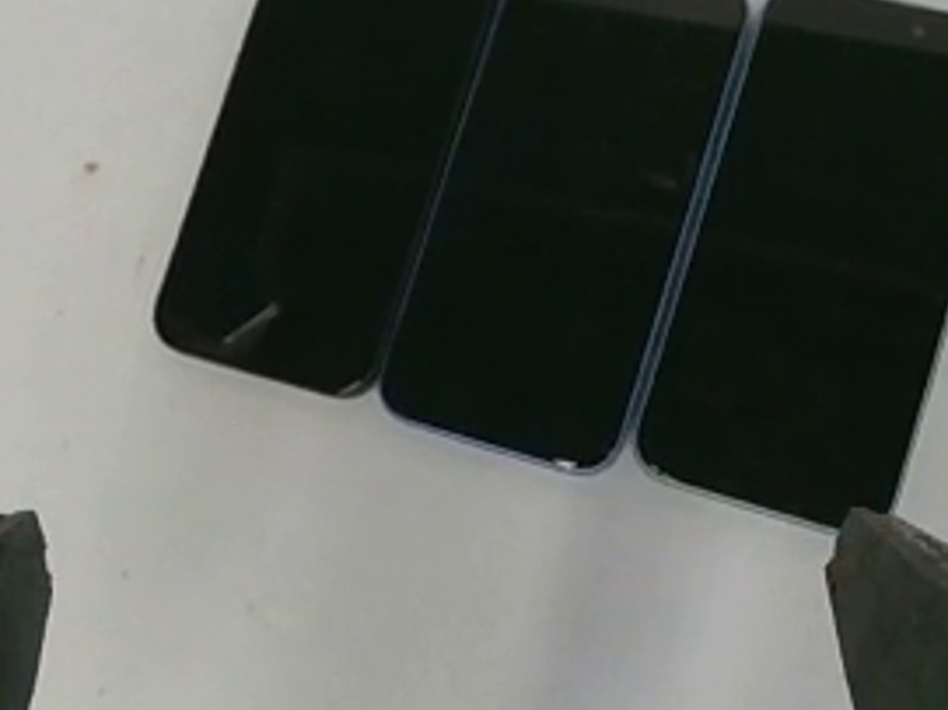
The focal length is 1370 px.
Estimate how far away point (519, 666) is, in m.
0.37
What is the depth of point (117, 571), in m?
0.40
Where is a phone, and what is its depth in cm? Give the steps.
Position in the image: (536, 302)
Edge pixels: (453, 168), (681, 236)
Apparent size = sqrt((681 - 453)^2 + (236 - 168)^2) = 238 px
True size: about 6.8 cm
Depth = focal length * true size / apparent size = 1370 * 6.8 / 238 = 39.1 cm
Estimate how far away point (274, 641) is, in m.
0.39
